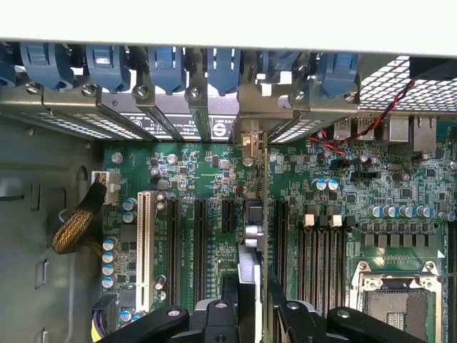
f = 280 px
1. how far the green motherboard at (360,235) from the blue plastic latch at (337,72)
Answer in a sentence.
It's about 16.6 cm.
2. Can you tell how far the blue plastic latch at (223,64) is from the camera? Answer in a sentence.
I'd estimate 9.4 cm.
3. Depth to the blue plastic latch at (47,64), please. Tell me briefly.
9.2 cm.
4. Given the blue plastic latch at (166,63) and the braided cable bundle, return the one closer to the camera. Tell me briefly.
The blue plastic latch, by the look of it.
